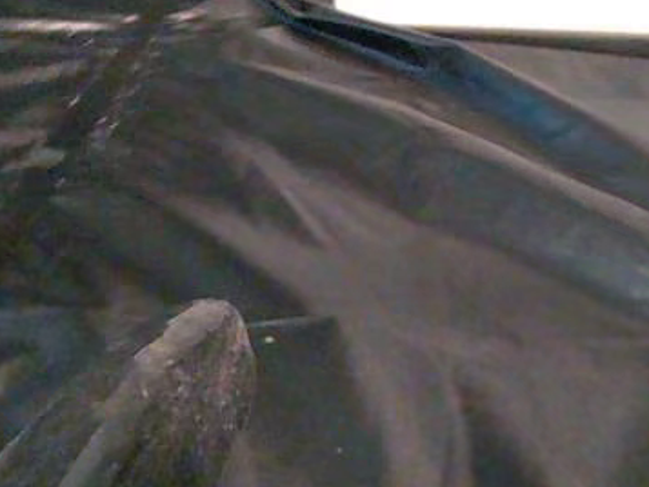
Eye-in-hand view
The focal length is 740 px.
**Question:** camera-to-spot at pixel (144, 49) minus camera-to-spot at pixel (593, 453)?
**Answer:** The additional distance from the camera to the spot at pixel (144, 49), beyond the spot at pixel (593, 453), is 23.8cm.

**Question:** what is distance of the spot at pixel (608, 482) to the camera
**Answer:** Measured from the camera, the spot at pixel (608, 482) is 19.2cm away.

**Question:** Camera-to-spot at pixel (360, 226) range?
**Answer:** The spot at pixel (360, 226) lies at roughly 29.0cm from the camera.

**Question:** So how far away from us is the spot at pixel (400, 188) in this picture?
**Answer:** The z-distance from the camera to the spot at pixel (400, 188) is 31.1cm.

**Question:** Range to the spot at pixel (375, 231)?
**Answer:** From the viewpoint of this photo, the spot at pixel (375, 231) is 28.7cm away.

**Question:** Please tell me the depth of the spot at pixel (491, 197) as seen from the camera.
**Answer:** The camera sees the spot at pixel (491, 197) at a depth of 30.4cm.

